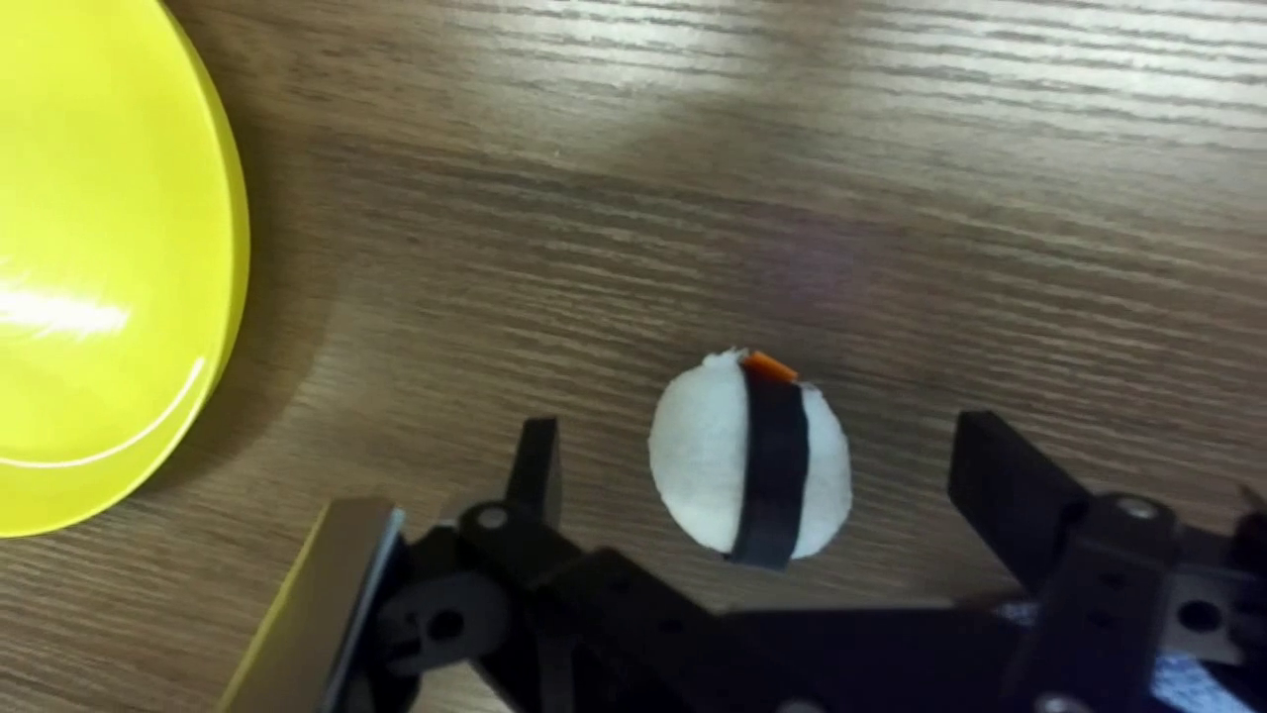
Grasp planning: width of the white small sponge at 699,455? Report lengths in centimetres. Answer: 4.2 cm
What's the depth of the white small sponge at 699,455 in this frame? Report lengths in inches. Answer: 6.1 in
